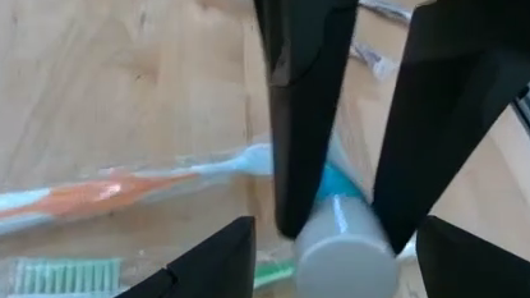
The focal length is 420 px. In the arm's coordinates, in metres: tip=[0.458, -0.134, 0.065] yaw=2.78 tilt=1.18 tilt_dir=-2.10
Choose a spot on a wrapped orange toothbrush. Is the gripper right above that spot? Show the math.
Wrapped orange toothbrush: at (53, 207)
Going straight down, the gripper lands at: (335, 229)
Gap right in the picture ≈ -0.080 m
Gap up in the picture ≈ 0.026 m
Picture right, in the arm's axes = (cos(yaw), sin(yaw)) = (cos(2.78), sin(2.78)) = (-0.935, 0.354)
Picture up, in the arm's axes = (-sin(yaw), cos(yaw)) = (-0.354, -0.935)
Move = gap right × picture right + gap up × picture up = -0.080 × (-0.935, 0.354) + 0.026 × (-0.354, -0.935) = (0.066, -0.053) m
Target = tip + move = (0.458, -0.134) + (0.066, -0.053) = (0.524, -0.187) m
Distance to move = √(0.066² + (-0.053)²) = 0.085 m
Lined up (within 0.02 m)? 0.085 ≥ 0.02, so no
